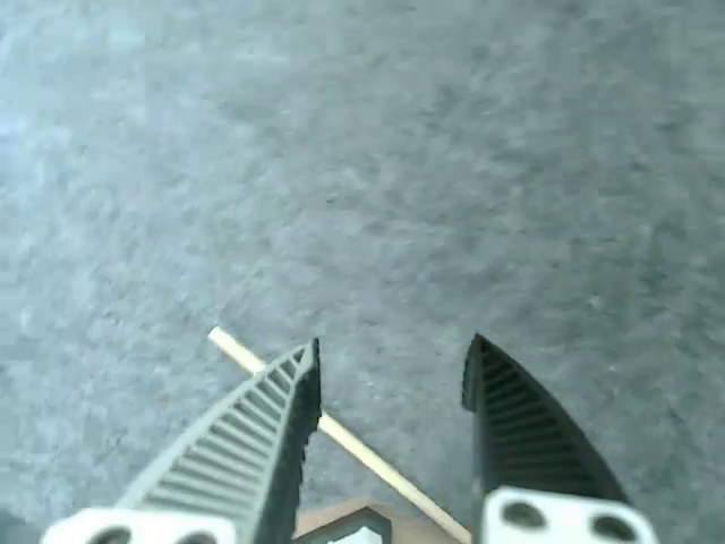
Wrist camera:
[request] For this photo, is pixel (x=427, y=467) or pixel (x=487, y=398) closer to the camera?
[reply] pixel (x=487, y=398)
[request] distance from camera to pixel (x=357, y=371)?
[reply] 20.3 cm
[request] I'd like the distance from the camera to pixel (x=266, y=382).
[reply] 10.8 cm
